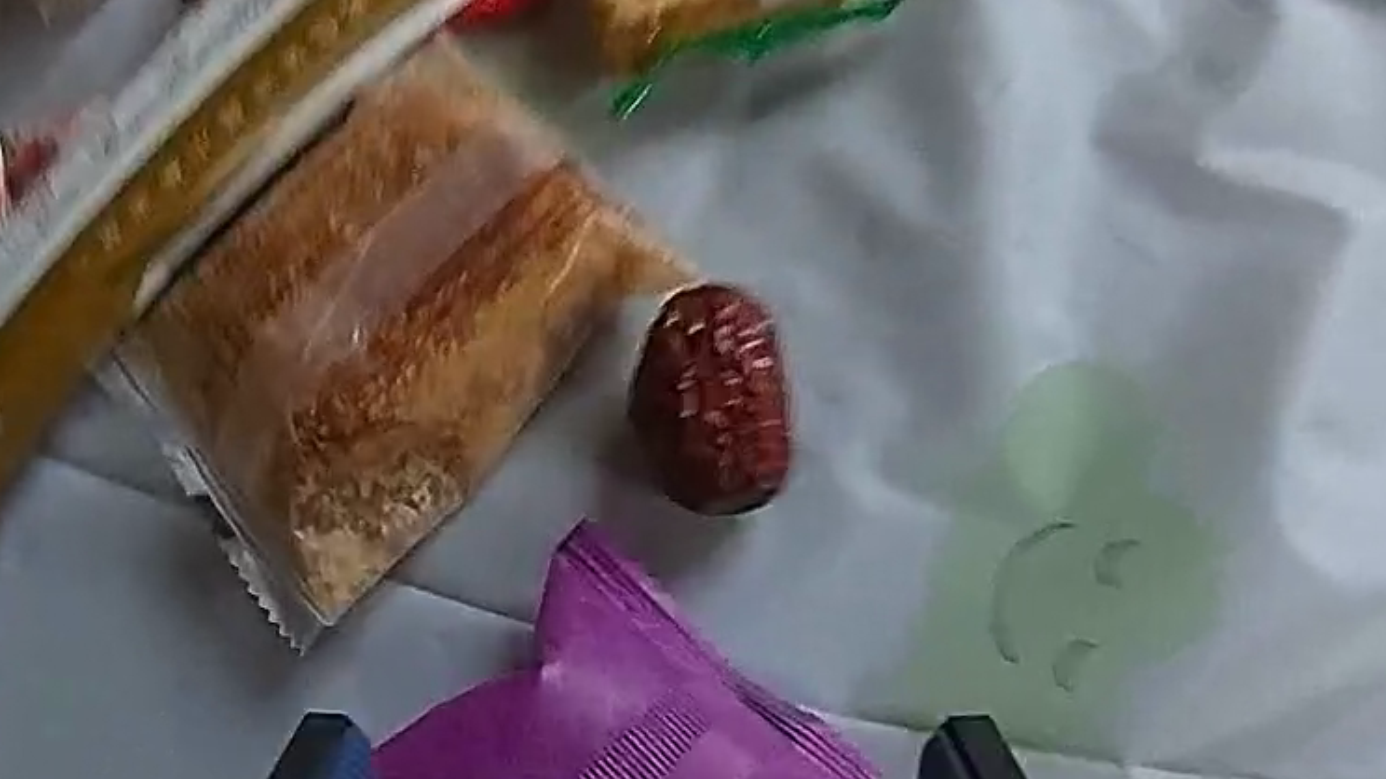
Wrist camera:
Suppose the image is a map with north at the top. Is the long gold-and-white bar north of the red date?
yes

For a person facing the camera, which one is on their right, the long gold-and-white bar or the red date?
the long gold-and-white bar

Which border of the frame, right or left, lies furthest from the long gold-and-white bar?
right

